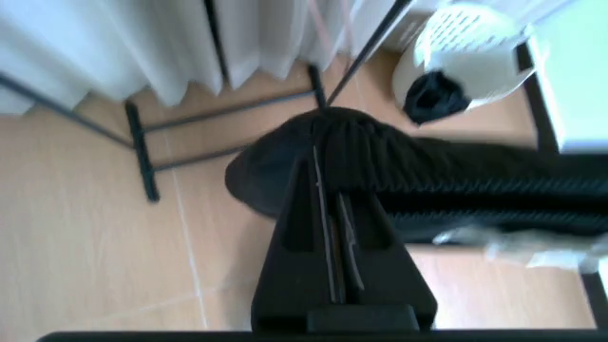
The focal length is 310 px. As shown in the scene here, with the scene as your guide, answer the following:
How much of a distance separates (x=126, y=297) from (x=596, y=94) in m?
1.99

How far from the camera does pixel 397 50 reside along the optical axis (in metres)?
1.44

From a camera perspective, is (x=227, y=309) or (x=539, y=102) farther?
(x=539, y=102)

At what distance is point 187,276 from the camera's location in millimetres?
1204

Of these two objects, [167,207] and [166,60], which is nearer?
[166,60]

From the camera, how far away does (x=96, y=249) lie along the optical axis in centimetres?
117.3

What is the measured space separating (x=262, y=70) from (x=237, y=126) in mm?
269

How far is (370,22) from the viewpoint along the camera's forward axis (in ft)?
3.72

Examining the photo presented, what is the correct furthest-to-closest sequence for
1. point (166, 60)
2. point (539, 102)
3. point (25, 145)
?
point (539, 102), point (25, 145), point (166, 60)

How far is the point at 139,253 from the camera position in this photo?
1.19 meters

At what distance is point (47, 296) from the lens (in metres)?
1.13

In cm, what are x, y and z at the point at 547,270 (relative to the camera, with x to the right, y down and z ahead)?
(114.6, 46.2, 141.3)

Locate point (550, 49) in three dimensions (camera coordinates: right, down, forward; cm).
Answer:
(111.1, -53.1, 135.9)

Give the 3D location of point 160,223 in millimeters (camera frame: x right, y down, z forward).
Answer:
(-542, 209, 1215)

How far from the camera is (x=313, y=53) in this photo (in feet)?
4.09

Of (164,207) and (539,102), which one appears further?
(539,102)

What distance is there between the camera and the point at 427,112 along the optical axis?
45.29 inches

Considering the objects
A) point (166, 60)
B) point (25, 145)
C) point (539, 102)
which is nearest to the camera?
point (166, 60)

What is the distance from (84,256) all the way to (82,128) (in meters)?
0.49

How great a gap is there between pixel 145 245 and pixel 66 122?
1.889 feet

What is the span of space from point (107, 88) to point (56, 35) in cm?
34.0

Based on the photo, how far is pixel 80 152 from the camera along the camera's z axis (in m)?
1.21

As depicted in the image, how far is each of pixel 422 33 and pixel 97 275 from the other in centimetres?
145.9
